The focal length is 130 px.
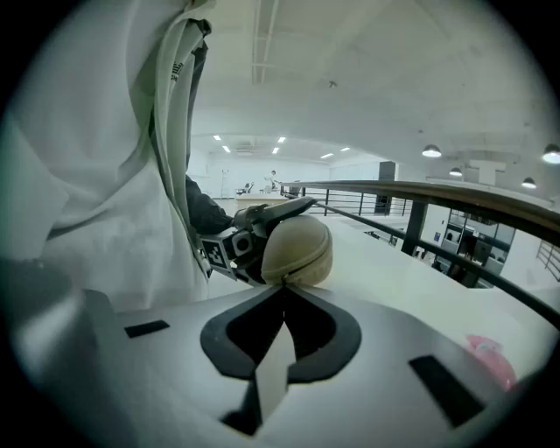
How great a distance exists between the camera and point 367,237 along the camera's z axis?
562 mm

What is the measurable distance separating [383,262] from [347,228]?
36.2cm

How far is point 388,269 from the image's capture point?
308 millimetres

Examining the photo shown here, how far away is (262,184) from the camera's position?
5.247 metres

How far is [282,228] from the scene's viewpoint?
116 millimetres

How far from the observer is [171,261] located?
128 mm

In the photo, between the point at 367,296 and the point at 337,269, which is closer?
the point at 367,296

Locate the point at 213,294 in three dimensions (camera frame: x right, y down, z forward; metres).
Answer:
(-0.150, 0.160, 0.248)

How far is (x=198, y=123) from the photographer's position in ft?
6.979

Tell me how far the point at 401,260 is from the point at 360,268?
0.587ft

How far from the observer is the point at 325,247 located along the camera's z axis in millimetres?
104

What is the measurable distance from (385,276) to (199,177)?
5.727 metres

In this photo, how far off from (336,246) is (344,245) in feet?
0.118

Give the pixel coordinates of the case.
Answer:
(300,248)

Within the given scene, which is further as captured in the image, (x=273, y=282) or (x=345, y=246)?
(x=345, y=246)

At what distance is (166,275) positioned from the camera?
0.115 metres

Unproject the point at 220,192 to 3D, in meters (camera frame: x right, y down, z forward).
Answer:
(-2.583, -1.220, 5.181)

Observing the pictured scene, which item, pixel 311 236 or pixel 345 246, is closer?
pixel 311 236
